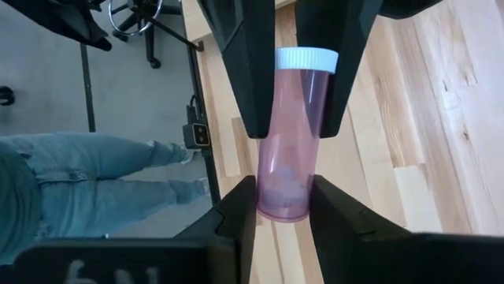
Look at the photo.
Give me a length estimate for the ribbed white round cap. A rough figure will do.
2 centimeters
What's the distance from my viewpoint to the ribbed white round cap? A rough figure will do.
8 centimeters
